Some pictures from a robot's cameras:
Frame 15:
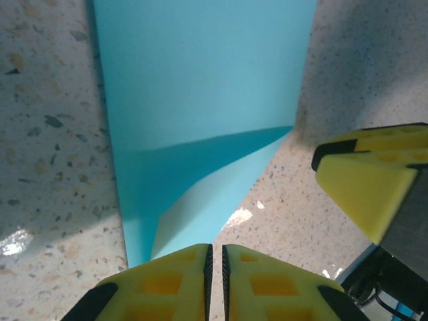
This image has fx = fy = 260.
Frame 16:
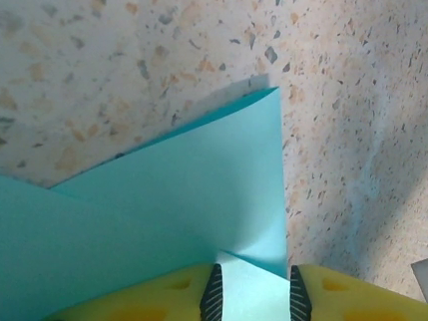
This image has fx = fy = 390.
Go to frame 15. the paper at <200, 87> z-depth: 10.5 cm
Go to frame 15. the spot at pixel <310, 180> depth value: 18.7 cm
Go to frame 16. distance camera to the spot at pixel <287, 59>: 9.6 cm
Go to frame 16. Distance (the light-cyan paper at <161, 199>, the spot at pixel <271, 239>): 4.5 cm
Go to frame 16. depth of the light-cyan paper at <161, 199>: 7.8 cm
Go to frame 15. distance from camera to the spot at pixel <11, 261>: 8.5 cm
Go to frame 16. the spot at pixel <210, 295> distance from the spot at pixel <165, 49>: 4.8 cm
